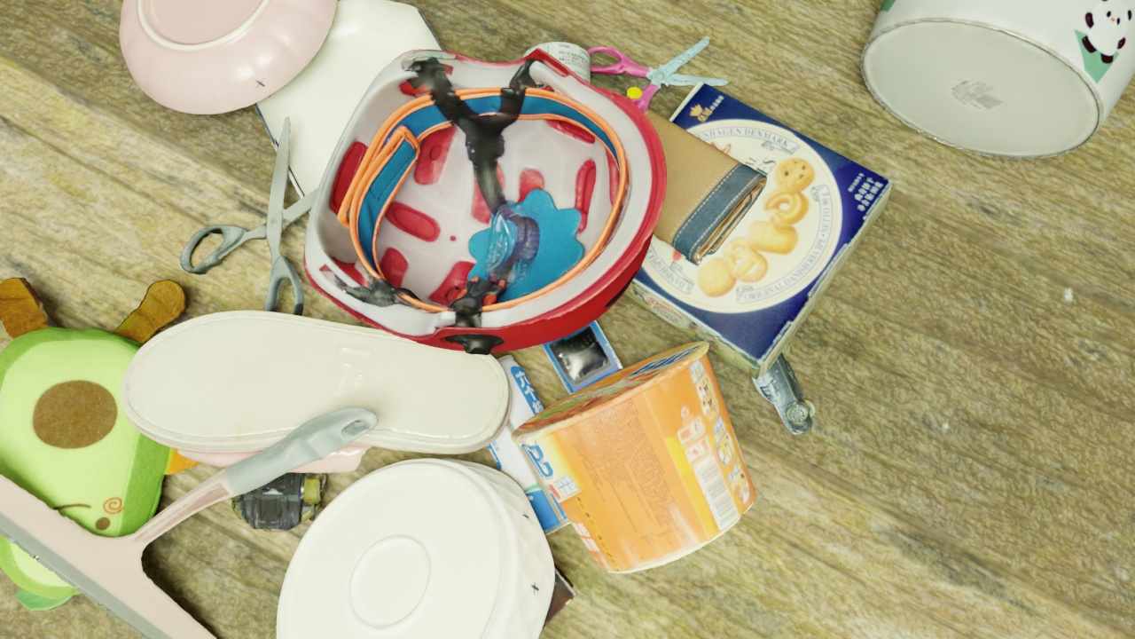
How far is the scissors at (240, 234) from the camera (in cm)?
64.8
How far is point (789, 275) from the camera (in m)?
0.63
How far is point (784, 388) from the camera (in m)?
0.64
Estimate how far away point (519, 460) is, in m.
0.60
